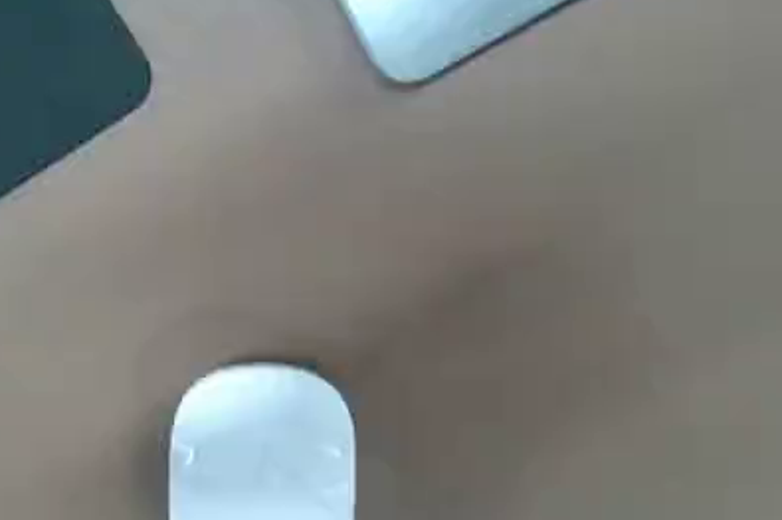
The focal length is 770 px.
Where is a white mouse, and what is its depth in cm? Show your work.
Location: (262, 469)
Edges: (171, 510), (353, 510)
Apparent size = 353 - 171 = 182 px
Actual size ~ 5.8 cm
Depth = focal length * actual size / apparent size = 770 * 5.8 / 182 = 24.5 cm
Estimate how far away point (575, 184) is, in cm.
22.4
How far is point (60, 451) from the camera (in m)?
0.256
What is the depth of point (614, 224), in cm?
22.8
